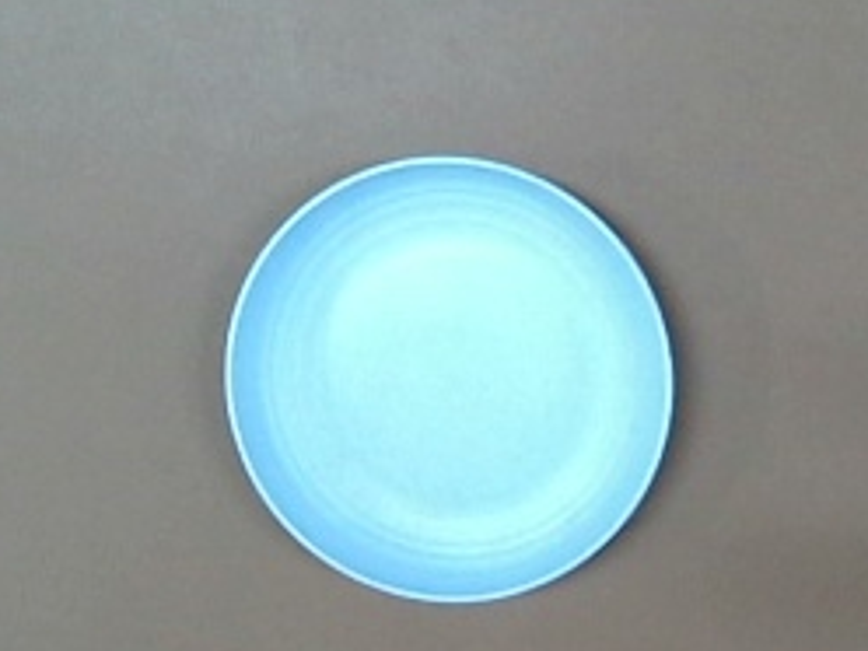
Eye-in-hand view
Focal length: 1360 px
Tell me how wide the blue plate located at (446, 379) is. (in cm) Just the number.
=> 20.1
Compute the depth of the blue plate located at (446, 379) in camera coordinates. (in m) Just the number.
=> 0.620
